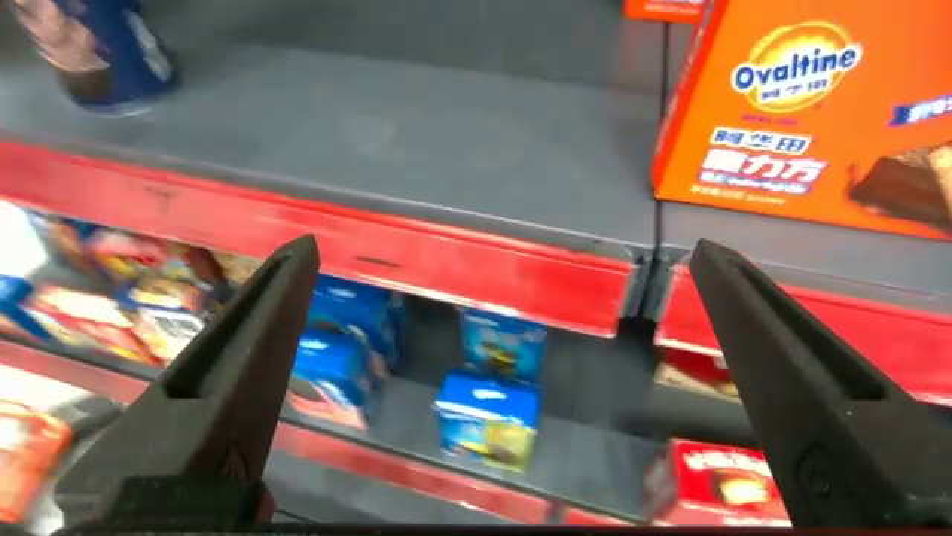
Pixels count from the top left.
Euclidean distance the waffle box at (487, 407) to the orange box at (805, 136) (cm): 35.4
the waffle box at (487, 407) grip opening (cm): 9.9
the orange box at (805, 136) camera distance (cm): 20.5
